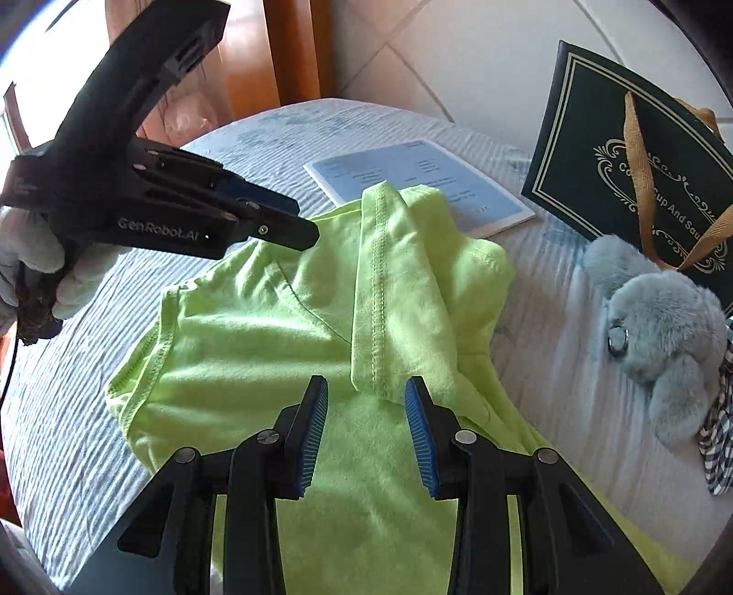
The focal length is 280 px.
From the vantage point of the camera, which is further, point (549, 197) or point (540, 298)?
point (549, 197)

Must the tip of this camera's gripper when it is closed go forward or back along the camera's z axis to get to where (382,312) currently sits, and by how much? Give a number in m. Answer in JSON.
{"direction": "forward", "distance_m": 0.027}

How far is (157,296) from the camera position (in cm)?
19.1

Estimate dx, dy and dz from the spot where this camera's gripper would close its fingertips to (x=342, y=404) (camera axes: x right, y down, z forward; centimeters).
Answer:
(-1.2, 1.0, 0.4)

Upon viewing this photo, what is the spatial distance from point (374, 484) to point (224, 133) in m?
0.561

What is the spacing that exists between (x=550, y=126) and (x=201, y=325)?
32.2 cm

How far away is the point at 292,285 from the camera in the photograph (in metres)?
0.175

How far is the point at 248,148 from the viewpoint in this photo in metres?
0.335

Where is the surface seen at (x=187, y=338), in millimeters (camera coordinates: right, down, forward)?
(-111, 18, 152)

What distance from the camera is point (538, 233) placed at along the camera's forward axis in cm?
21.5

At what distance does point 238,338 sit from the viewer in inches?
5.94

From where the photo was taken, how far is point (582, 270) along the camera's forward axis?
190mm

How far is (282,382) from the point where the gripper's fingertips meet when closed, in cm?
4.4

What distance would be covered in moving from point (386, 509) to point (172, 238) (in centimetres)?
13.8

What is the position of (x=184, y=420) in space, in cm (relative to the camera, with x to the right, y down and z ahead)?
(-9.9, 6.1, 12.4)

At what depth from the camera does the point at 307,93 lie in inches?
22.21

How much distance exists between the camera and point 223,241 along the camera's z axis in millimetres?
90

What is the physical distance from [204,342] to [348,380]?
0.091 metres

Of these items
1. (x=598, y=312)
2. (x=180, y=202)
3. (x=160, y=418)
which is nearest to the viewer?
(x=180, y=202)

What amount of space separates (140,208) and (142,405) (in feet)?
0.402

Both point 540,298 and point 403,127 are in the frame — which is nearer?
point 540,298

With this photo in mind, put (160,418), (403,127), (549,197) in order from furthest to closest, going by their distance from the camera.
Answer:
1. (403,127)
2. (549,197)
3. (160,418)

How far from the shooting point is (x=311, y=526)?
0.100 m

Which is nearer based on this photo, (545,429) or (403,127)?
(545,429)

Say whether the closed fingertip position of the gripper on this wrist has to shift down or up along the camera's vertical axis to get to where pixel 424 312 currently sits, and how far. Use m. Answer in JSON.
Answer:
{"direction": "up", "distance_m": 0.035}

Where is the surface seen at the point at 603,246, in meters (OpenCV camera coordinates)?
(0.197, -0.052, 0.166)

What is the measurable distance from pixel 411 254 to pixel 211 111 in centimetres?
132.8
